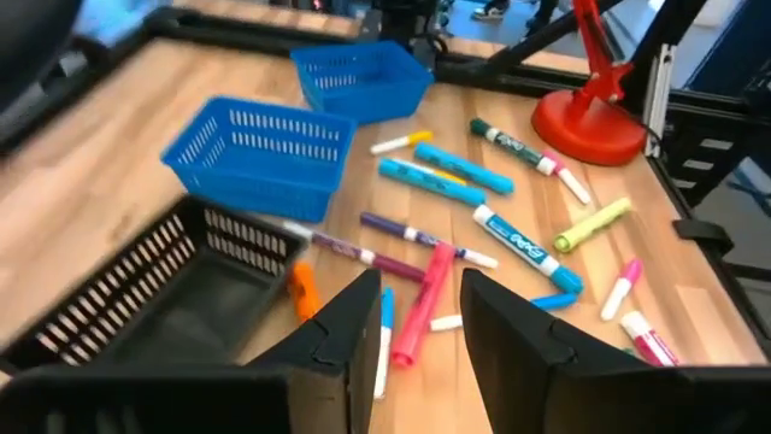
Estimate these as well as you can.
- gripper centering move for the orange marker at column 304, row 291: left 3.0 inches and down 4.0 inches
- the pink marker at column 630, row 275 z-depth: 14.3 inches
- fingertip-to-pink marker at column 630, row 275 lateral offset: right 8.5 inches
